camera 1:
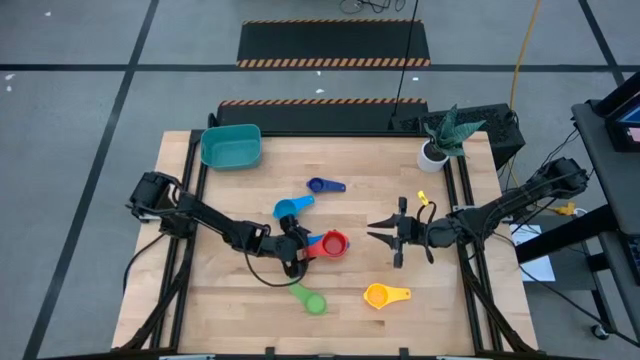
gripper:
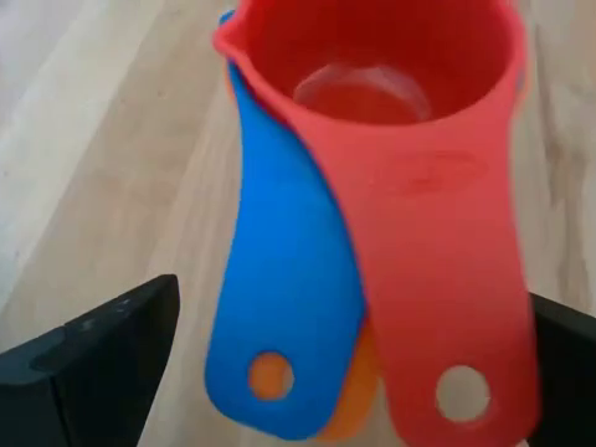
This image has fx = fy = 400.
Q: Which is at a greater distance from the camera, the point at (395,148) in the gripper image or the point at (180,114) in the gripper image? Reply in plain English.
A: In terms of distance to the camera, between the point at (395,148) in the gripper image and the point at (180,114) in the gripper image the larger belongs to the point at (180,114) in the gripper image.
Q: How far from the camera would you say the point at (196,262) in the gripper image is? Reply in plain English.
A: The image puts the point at (196,262) in the gripper image at a depth of 14.5 cm.
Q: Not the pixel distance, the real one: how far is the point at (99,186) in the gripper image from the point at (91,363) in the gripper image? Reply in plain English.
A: The 3D distance between the point at (99,186) in the gripper image and the point at (91,363) in the gripper image comes to 11.4 cm.
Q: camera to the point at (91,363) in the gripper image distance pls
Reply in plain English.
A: Looking through the camera, the point at (91,363) in the gripper image is about 6.6 cm away.
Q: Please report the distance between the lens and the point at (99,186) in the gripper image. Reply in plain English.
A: The z-distance from the camera to the point at (99,186) in the gripper image is 16.2 cm.
